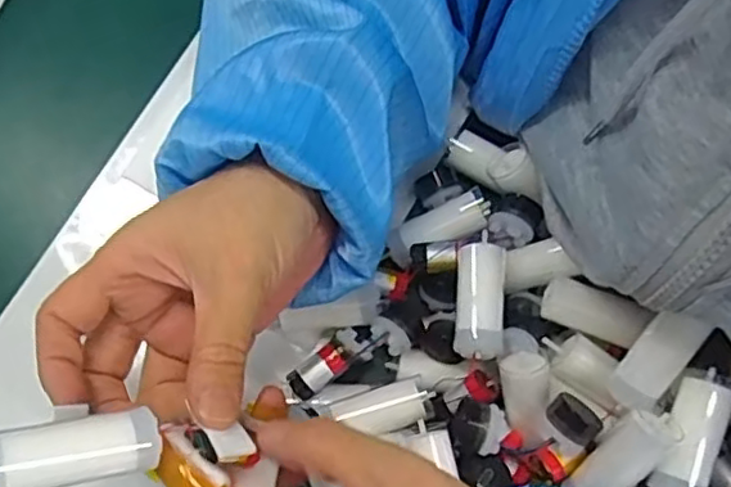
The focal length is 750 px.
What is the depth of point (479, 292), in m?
0.325
